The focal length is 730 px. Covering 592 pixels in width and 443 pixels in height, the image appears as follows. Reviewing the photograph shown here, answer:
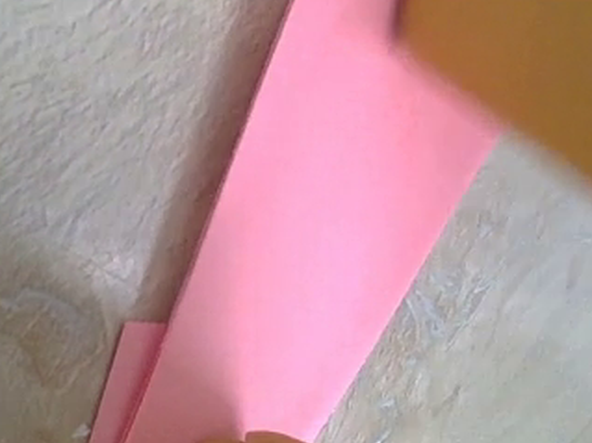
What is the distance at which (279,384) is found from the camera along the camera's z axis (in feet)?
0.317

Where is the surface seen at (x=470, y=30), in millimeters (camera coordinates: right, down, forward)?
(20, -22, 84)

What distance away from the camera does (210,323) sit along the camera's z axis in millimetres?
84

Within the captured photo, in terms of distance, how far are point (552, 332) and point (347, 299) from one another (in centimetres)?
8.2

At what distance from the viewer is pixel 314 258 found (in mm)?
95

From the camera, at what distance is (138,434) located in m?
0.081

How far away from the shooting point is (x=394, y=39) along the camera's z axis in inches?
3.68

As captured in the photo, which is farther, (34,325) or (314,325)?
(314,325)

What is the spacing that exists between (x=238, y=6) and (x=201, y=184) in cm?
1.9

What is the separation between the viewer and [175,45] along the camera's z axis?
0.070m

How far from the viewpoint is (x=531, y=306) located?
0.154m

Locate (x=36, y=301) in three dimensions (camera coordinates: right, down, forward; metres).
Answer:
(-0.024, 0.008, 0.066)

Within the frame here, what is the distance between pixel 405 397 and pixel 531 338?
0.046 metres

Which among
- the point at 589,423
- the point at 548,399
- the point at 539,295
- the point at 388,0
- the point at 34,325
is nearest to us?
the point at 34,325

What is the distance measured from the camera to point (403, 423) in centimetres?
12.7

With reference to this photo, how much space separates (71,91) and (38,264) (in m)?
0.016

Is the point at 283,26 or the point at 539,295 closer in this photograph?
the point at 283,26

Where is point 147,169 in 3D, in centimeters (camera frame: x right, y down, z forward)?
(-1.5, -0.5, 7.2)

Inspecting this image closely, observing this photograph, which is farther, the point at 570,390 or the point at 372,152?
the point at 570,390

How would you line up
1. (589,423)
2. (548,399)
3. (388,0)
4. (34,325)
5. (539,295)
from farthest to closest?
(589,423)
(548,399)
(539,295)
(388,0)
(34,325)

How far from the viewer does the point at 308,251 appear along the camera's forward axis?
0.307 feet

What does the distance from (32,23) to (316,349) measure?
2.34 inches

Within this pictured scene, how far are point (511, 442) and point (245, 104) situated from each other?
120mm
